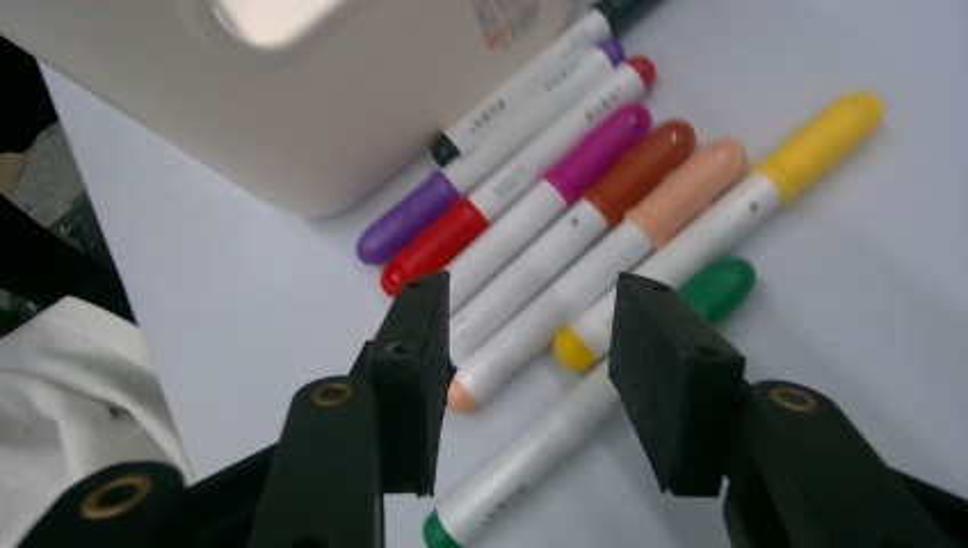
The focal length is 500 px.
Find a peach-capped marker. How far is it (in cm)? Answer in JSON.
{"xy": [688, 190], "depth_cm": 16.6}
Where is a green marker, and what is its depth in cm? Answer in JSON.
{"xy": [718, 288], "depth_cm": 15.3}
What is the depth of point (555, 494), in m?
0.159
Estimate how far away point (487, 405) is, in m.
0.174
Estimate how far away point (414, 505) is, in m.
0.170
